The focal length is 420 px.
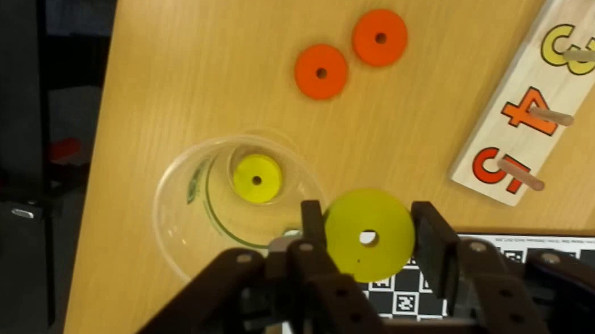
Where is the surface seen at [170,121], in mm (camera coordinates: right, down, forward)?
(-96, -34, 311)

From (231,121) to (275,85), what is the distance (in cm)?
4.2

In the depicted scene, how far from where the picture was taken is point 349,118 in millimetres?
307

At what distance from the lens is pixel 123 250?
1.123 ft

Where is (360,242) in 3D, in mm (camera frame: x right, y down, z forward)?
(25, 30, 164)

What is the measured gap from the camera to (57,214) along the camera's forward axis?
0.397 m

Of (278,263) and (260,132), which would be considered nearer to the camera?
(278,263)

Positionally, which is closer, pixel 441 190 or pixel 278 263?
pixel 278 263

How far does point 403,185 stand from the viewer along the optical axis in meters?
0.320

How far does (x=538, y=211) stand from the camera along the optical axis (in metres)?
0.322

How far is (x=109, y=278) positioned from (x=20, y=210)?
0.364 ft

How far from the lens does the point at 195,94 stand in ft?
1.001

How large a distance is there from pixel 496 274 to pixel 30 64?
1.392ft

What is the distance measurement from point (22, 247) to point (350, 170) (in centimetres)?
36.3

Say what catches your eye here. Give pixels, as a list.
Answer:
- transparent cup (180,209)

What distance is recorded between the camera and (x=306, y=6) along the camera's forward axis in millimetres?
287

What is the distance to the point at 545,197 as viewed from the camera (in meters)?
0.319
